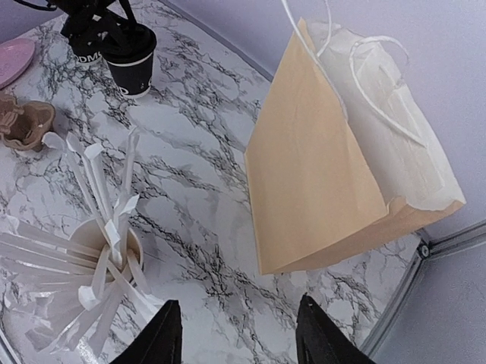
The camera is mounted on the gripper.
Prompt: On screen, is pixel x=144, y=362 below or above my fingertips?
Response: below

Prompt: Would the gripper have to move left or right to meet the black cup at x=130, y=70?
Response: left

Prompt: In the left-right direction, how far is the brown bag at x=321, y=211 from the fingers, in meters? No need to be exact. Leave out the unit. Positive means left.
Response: -0.07

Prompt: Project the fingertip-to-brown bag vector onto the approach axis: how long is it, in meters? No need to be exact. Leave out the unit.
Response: 0.11

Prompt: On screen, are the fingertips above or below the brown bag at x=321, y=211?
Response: below

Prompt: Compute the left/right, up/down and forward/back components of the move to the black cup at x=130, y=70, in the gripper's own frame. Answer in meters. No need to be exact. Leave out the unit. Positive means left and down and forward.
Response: 0.16, -0.08, 0.34

